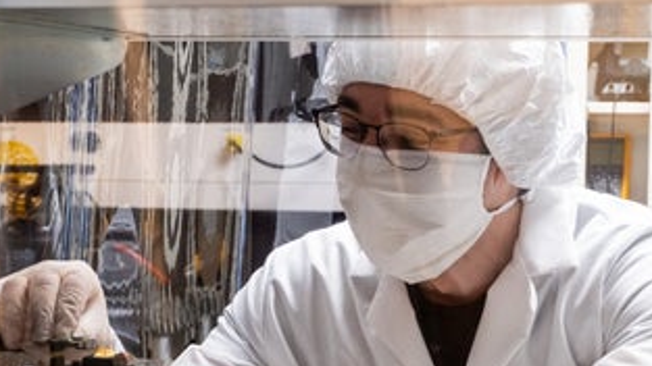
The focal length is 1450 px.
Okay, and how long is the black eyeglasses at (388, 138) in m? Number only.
0.14
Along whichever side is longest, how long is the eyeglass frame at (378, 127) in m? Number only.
0.16
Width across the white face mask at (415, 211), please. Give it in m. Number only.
0.16
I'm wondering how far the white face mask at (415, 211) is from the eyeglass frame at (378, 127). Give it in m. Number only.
0.09
